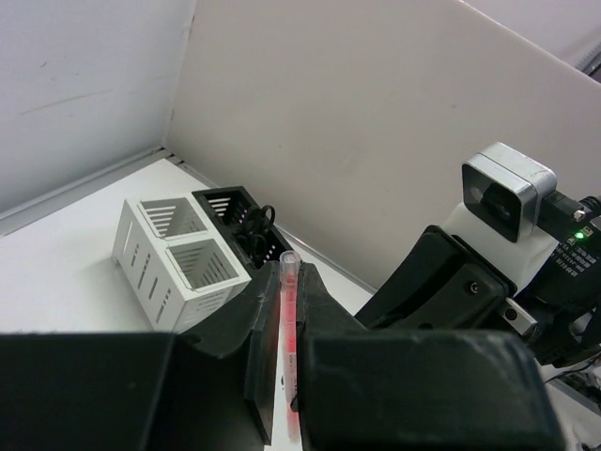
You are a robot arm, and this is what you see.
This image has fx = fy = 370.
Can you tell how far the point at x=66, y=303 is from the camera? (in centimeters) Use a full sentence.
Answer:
The point at x=66, y=303 sits 50.2 cm from the camera.
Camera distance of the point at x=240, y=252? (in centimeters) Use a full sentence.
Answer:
The point at x=240, y=252 is at a depth of 54.7 cm.
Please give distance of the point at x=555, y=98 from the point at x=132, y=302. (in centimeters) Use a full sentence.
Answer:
The distance separating the point at x=555, y=98 and the point at x=132, y=302 is roughly 75.7 cm.
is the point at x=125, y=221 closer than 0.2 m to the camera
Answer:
no
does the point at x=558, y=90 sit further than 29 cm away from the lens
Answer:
yes
